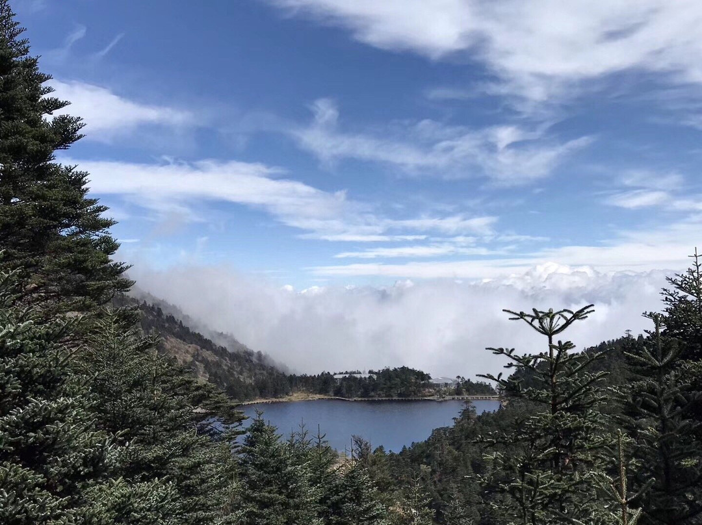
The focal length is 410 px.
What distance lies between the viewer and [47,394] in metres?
6.59

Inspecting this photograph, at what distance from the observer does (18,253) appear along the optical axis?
14.7m

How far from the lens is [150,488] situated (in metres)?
7.77

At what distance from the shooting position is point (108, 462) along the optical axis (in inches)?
270

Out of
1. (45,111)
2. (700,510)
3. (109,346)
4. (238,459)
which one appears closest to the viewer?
(700,510)

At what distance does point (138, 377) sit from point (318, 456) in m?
19.2

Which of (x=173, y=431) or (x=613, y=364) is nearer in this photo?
(x=173, y=431)

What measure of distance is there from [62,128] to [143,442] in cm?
1480

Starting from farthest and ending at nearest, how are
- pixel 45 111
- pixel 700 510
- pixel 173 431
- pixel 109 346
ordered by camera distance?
pixel 45 111 → pixel 173 431 → pixel 109 346 → pixel 700 510

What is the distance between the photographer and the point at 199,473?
46.4 ft

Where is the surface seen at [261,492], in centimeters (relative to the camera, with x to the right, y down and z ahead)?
(-417, 1074, 1928)

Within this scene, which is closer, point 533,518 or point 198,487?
point 533,518

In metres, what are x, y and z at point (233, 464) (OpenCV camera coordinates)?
(-8.28, 14.24, 29.17)

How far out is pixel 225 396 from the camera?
3678cm

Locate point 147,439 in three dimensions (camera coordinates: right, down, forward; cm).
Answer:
(-597, 520, 1215)

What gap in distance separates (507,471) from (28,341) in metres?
7.96

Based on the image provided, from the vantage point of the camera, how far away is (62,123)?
738 inches

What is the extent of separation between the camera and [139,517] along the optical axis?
6.96 metres

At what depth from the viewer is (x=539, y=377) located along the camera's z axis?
22.4 feet

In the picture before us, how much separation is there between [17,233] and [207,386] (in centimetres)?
2062

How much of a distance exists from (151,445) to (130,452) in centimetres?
229

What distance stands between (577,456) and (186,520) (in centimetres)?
1208

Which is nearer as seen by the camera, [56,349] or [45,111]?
[56,349]
